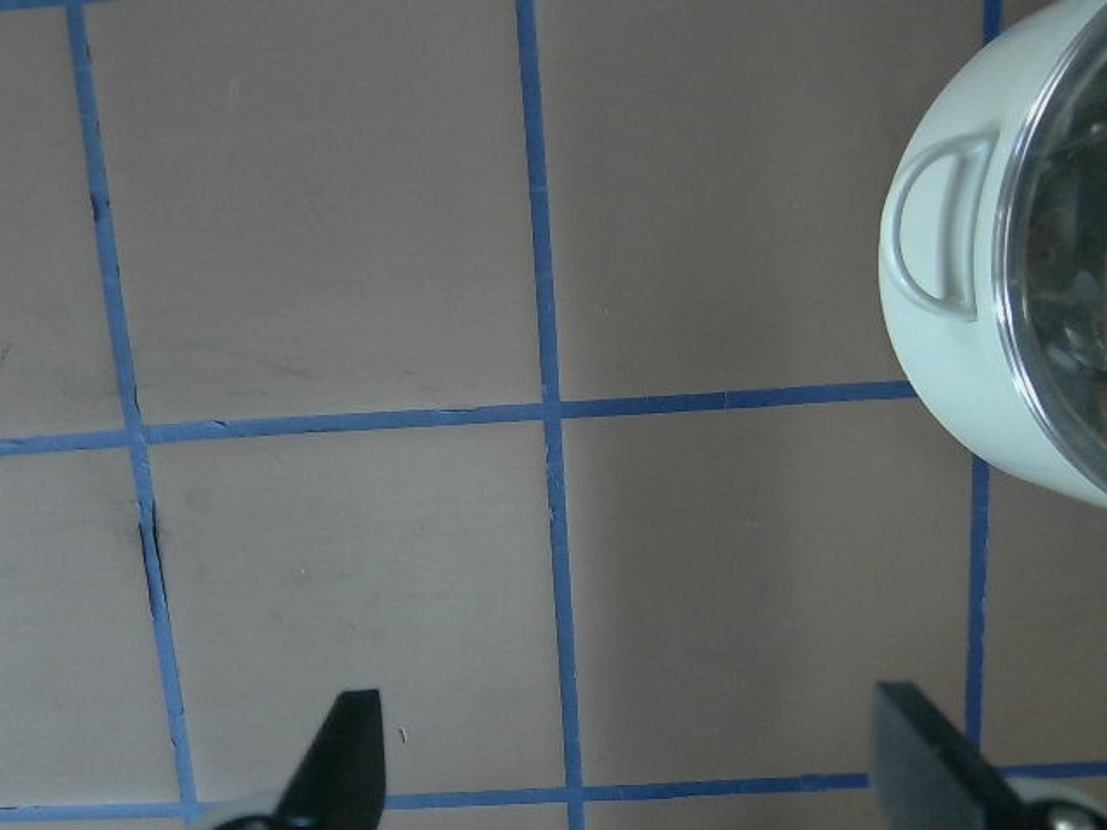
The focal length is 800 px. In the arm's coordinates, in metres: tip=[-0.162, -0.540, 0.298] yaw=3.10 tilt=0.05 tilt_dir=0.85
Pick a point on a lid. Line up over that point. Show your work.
Lid: pixel (1050, 225)
Going straight down, the gripper lands at: (598, 442)
Error right in the picture ≈ 0.224 m
Error up in the picture ≈ 0.114 m
Picture right, in the arm's axes = (cos(yaw), sin(yaw)) = (cos(3.10), sin(3.10)) = (-0.999, 0.042)
Picture up, in the arm's axes = (-sin(yaw), cos(yaw)) = (-0.042, -0.999)
Move = error right × picture right + error up × picture up = 0.224 × (-0.999, 0.042) + 0.114 × (-0.042, -0.999) = (-0.229, -0.104) m
New position = tip + move = (-0.162, -0.540) + (-0.229, -0.104) = (-0.391, -0.644) m
Distance to move = √((-0.229)² + (-0.104)²) = 0.252 m
Lined up to begin with (within 0.02 m)? 0.252 ≥ 0.02, so no
